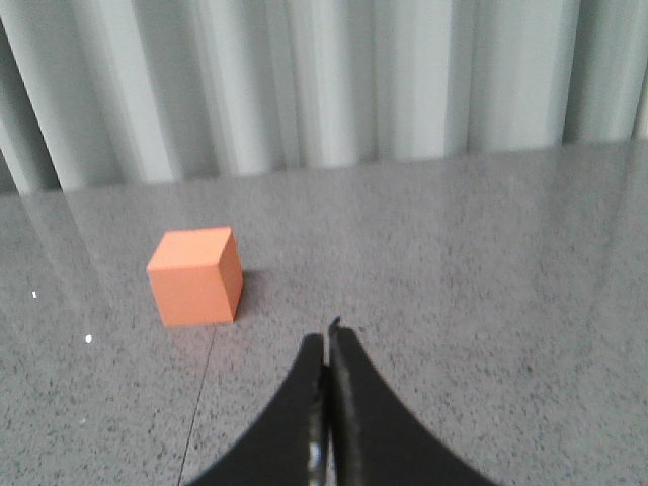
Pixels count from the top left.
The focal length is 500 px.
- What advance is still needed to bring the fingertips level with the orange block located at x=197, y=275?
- The orange block located at x=197, y=275 is 271 mm ahead.
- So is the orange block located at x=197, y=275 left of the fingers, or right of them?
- For the orange block located at x=197, y=275, it's left.
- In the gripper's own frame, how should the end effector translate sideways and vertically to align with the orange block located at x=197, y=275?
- It's 106 mm to the left and 106 mm down.
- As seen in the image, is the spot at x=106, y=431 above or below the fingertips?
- In the image, the spot at x=106, y=431 is below the fingertips.
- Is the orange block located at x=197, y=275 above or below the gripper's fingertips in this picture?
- The orange block located at x=197, y=275 appears above the gripper's fingertips in the picture.
